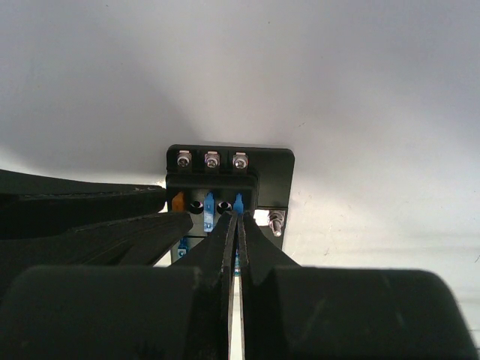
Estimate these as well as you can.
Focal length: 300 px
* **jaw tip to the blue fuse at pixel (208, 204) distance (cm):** 1.6
